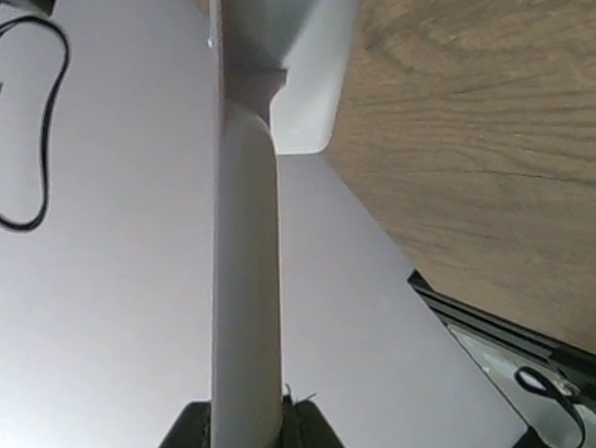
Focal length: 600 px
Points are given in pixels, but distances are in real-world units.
point (584, 445) → point (280, 422) length - 63.3 centimetres
point (141, 329) → point (156, 280) length - 5.2 centimetres
point (269, 332) → point (486, 31) length - 22.6 centimetres
farther object (point (486, 31) | point (292, 230)) - point (292, 230)
depth reading for point (156, 280) - 58.6 centimetres
depth at point (584, 445) - 61.1 centimetres
sensor-to-point (141, 329) distance - 58.7 centimetres
